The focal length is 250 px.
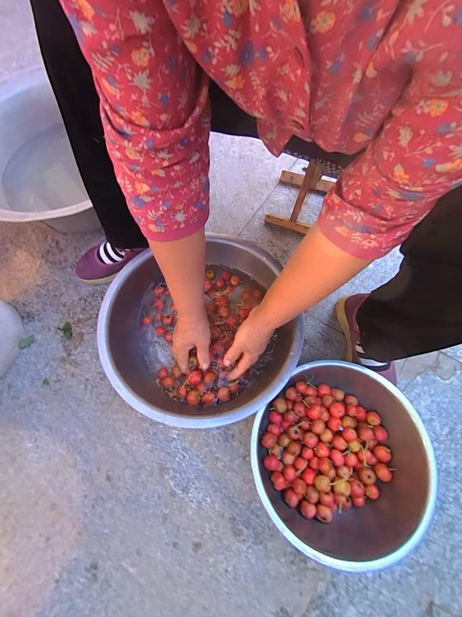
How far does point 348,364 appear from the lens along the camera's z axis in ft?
1.53

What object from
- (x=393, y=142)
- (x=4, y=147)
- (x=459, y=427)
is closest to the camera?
(x=393, y=142)

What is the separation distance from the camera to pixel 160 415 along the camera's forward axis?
41.9 cm

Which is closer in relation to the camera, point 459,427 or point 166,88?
point 166,88

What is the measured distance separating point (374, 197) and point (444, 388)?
562 millimetres

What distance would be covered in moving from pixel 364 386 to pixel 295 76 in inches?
21.73

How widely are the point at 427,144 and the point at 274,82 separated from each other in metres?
0.13

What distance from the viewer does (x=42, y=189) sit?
71.5cm

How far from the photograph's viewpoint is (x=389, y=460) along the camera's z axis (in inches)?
18.93

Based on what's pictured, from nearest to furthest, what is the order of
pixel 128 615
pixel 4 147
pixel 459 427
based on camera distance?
pixel 128 615 → pixel 459 427 → pixel 4 147

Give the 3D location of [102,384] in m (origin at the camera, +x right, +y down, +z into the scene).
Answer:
(-0.284, 0.167, 0.553)

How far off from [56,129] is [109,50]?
74.9 centimetres

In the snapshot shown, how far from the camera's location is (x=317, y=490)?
45.5 centimetres

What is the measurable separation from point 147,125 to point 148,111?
1.2 centimetres

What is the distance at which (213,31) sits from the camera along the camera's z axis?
0.19m

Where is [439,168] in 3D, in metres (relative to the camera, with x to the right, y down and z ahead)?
(0.155, -0.104, 0.186)

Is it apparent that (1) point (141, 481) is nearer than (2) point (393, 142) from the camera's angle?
No

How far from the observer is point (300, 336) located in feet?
1.54

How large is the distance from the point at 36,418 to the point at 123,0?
66.2cm

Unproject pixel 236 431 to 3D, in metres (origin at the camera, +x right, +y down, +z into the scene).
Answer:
(0.013, 0.257, 0.525)

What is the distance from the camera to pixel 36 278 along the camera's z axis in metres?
0.65

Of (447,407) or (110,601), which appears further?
(447,407)

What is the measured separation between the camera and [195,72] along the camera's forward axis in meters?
0.24
